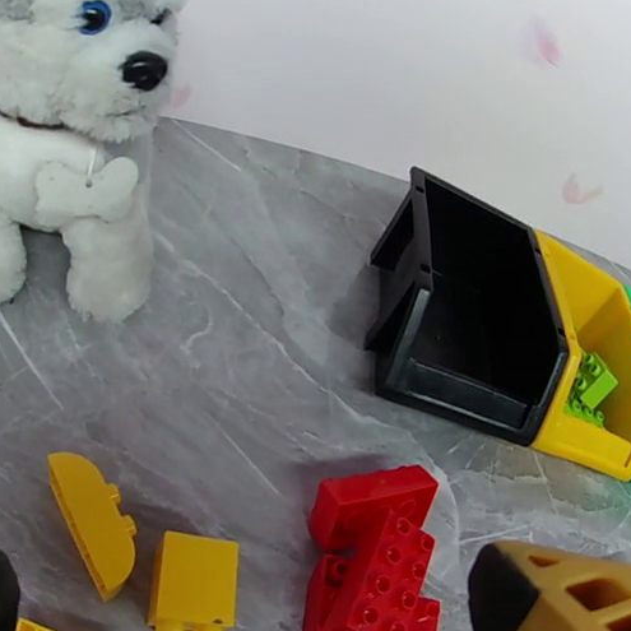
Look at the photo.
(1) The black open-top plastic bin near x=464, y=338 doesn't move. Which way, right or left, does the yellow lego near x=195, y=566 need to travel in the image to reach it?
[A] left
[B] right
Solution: [B] right
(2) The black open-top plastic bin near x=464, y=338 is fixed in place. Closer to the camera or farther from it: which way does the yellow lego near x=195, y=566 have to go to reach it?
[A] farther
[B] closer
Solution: [A] farther
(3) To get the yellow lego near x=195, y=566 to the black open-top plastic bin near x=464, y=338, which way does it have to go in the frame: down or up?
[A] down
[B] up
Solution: [B] up
